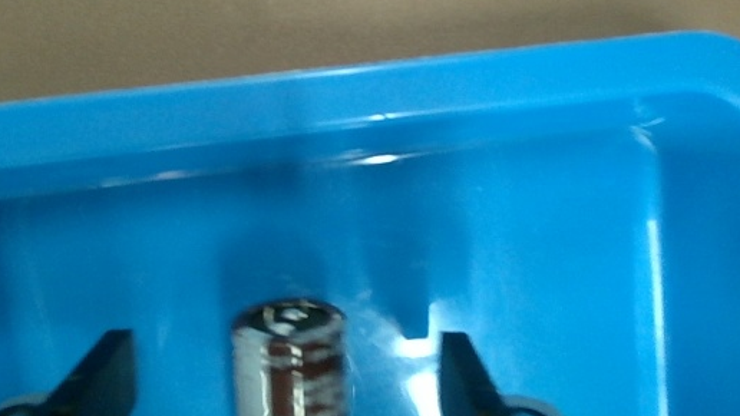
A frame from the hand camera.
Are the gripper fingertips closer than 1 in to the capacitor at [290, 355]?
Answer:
Nope.
